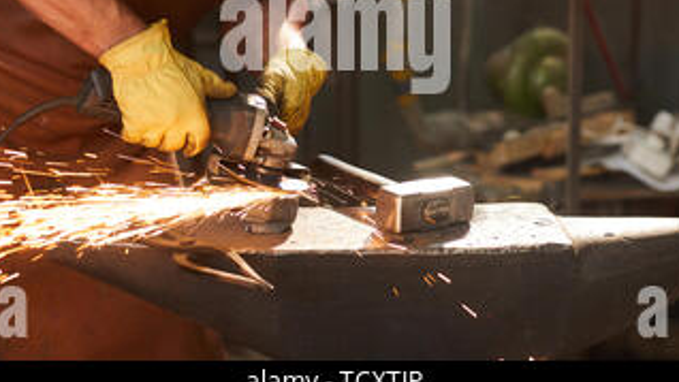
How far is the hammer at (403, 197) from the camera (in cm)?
208.2
